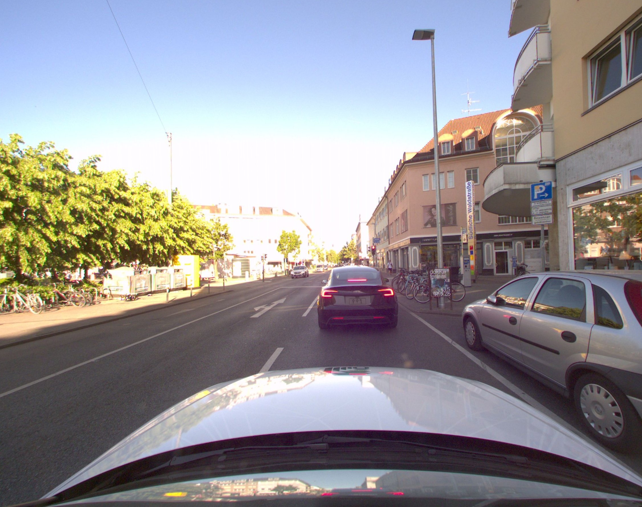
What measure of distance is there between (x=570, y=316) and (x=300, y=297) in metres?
10.8

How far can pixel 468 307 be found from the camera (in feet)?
15.4

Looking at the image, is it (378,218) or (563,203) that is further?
(378,218)

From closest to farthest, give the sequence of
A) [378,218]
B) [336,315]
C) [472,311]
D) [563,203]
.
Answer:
[472,311], [336,315], [563,203], [378,218]

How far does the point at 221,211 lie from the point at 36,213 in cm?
7182

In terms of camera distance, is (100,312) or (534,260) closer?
(100,312)

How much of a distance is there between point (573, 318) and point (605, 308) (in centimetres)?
34

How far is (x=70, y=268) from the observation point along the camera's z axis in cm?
1342

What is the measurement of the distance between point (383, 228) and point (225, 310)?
37697 mm

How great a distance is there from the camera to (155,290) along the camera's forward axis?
16703mm

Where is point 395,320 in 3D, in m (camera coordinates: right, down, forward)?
(1.74, 1.52, 6.20)

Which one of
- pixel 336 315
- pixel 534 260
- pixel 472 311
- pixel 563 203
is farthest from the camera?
pixel 534 260

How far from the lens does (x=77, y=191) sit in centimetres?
1358

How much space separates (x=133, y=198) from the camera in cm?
1605

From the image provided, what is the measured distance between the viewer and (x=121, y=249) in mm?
16834

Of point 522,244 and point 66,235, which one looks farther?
point 522,244

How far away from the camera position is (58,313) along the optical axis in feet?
36.7

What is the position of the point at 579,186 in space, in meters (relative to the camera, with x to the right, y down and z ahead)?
(7.29, -1.88, 7.29)

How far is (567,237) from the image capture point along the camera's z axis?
25.1ft

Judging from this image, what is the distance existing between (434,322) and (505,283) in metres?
3.03

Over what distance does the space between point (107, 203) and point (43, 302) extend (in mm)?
5895

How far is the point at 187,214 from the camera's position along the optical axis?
2140cm

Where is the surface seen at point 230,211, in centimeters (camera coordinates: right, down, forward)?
(-2535, -1185, 8221)
